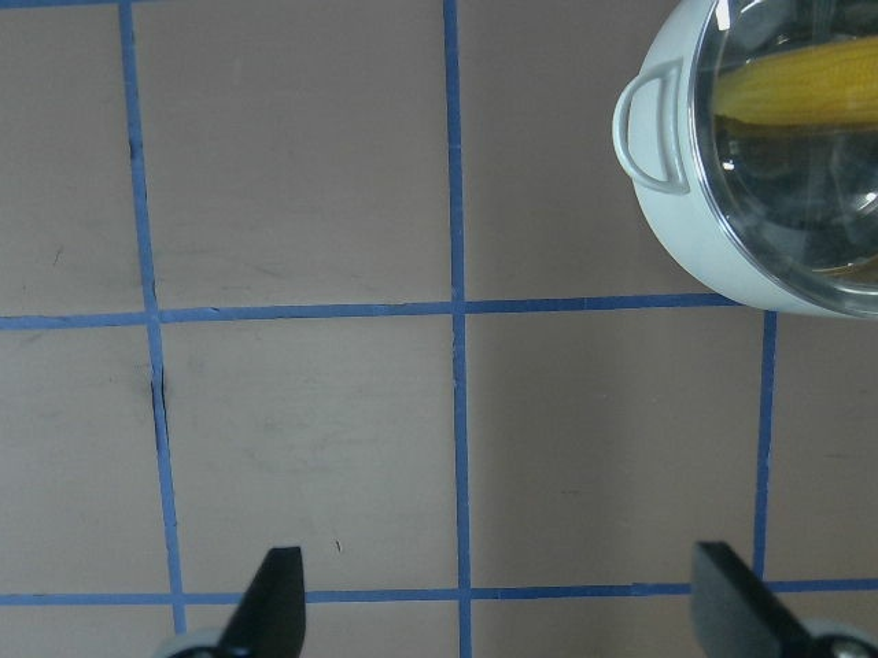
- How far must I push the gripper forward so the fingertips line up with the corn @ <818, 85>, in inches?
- Approx. 9 in
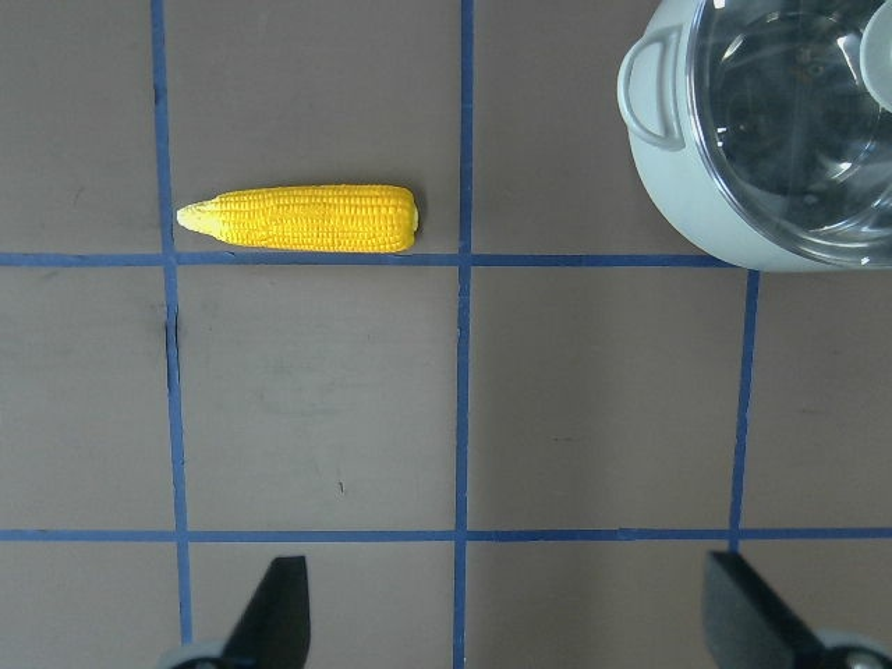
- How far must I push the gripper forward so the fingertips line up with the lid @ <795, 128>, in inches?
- Approx. 13 in
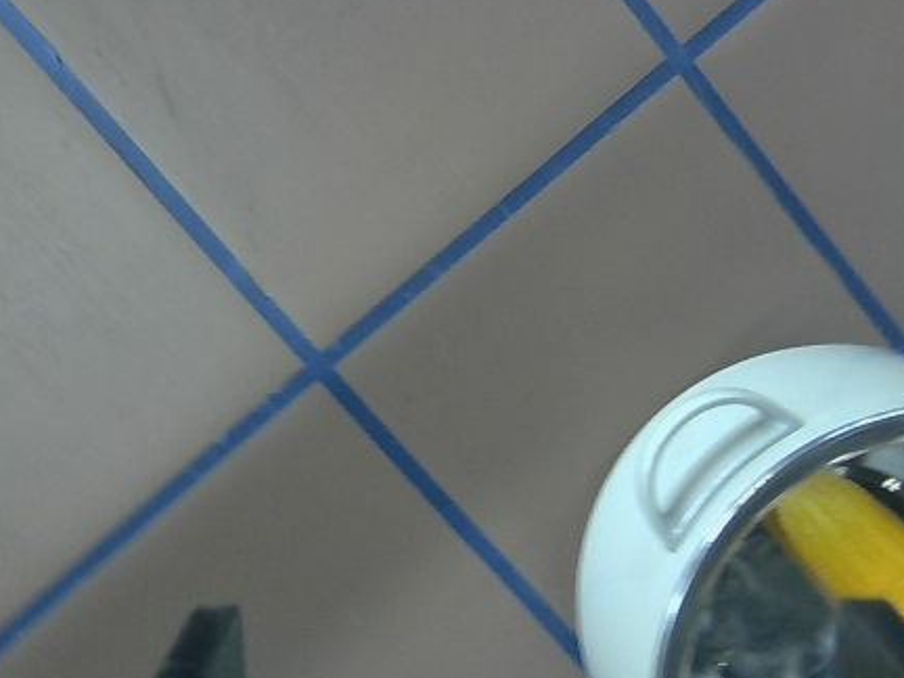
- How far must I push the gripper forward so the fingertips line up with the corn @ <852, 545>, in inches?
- Approx. 10 in
